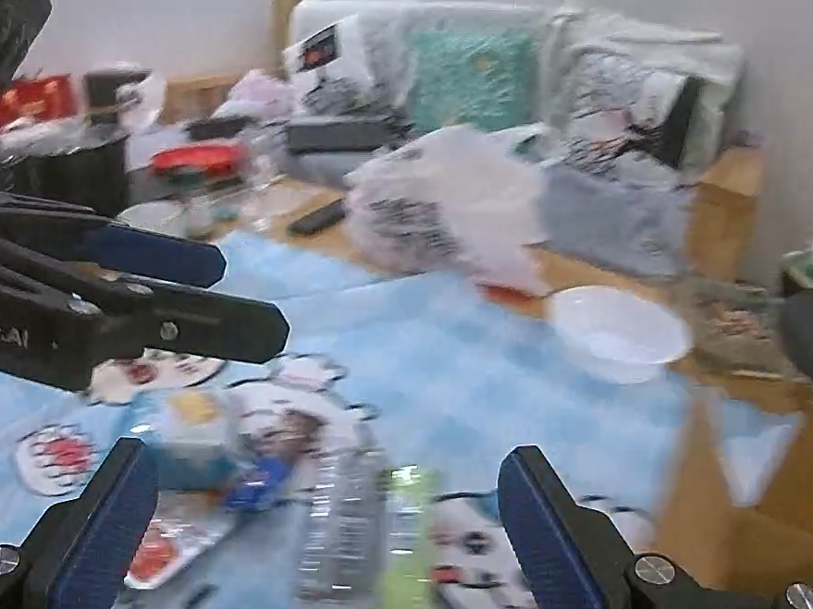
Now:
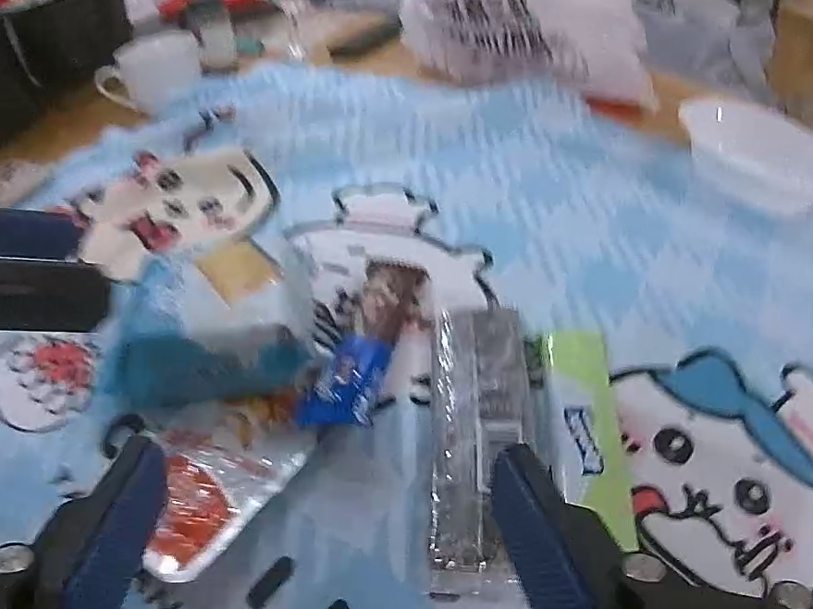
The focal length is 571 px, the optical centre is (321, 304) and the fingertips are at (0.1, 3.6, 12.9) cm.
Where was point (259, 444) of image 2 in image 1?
[201, 518]
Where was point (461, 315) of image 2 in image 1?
[344, 451]
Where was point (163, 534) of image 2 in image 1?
[137, 562]
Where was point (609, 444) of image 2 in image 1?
[425, 539]
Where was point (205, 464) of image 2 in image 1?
[166, 525]
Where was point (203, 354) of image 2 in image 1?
[169, 458]
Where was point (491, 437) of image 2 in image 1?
[348, 526]
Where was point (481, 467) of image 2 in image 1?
[338, 543]
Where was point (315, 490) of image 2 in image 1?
[233, 547]
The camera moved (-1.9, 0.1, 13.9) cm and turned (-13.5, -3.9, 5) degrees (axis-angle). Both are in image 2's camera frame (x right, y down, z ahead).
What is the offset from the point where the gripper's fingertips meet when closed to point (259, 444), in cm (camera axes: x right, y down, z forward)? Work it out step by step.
Match in image 1: (201, 518)
Lens distortion: too large to triangulate
Estimated depth ≈ 22.1 cm
Right of the camera ≈ -2.5 cm
Down from the camera ≈ 5.6 cm
Offset = (right, down, depth) − fingertips = (-2.5, 5.6, 22.1) − (0.1, 3.6, 12.9) = (-2.6, 2.0, 9.2) cm
Between the fingers? no
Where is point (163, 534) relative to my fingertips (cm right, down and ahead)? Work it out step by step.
Match in image 1: (137, 562)
Lens distortion: too large to triangulate
Estimated depth ≈ 18.9 cm
Right of the camera ≈ -5.7 cm
Down from the camera ≈ 8.3 cm
Offset = (right, down, depth) − fingertips = (-5.7, 8.3, 18.9) − (0.1, 3.6, 12.9) = (-5.8, 4.7, 6.0) cm
Between the fingers? no
